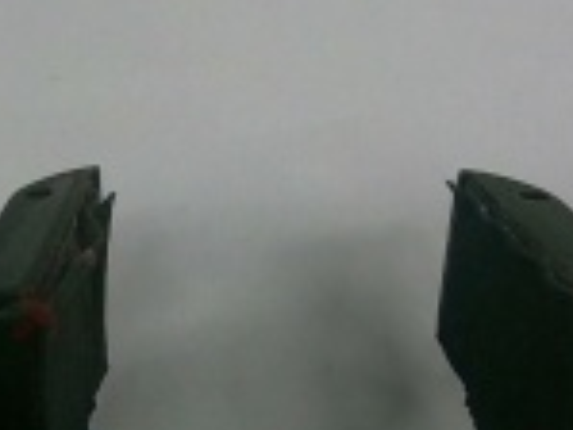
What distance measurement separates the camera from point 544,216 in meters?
0.09

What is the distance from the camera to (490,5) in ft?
0.54

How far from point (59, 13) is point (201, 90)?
0.104ft

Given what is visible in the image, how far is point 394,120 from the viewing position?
144 millimetres

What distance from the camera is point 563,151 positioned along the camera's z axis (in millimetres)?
146

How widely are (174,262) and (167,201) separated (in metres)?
0.01

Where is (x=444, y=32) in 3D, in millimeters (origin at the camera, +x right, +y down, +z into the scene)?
(29, -34, 158)

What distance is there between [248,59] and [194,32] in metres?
0.01

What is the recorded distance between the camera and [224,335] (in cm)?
12.2

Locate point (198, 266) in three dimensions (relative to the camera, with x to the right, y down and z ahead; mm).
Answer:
(-14, 8, 127)

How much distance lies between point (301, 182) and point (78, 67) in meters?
0.04

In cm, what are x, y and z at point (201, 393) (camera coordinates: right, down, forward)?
(-1.2, 2.5, 11.7)

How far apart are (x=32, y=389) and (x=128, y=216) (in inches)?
2.53

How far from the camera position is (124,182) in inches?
5.27

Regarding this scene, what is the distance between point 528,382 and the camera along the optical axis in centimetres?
8.4

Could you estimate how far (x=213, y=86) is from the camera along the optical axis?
14.5 cm

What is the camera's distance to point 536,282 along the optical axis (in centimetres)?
8.2
